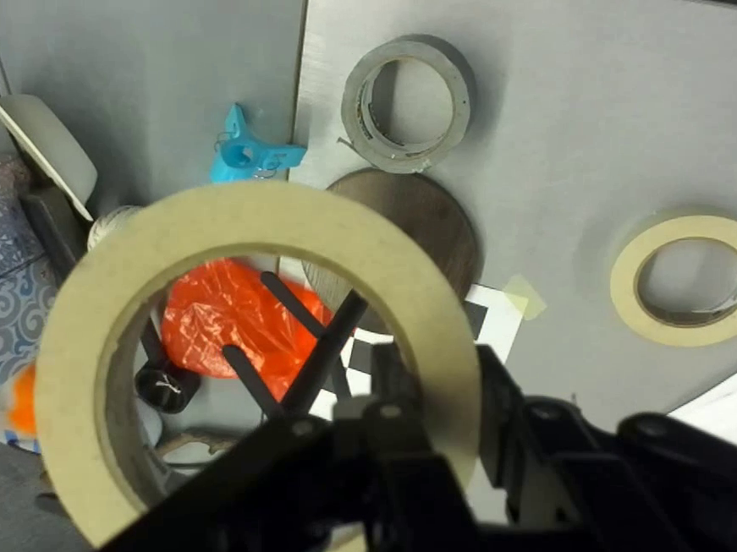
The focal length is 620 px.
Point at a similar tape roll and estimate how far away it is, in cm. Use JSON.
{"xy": [397, 157], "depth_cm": 51.5}
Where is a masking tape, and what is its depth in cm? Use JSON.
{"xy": [701, 328], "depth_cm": 51.4}
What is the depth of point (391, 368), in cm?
15.1
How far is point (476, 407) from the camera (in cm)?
14.4
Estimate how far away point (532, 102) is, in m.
0.505
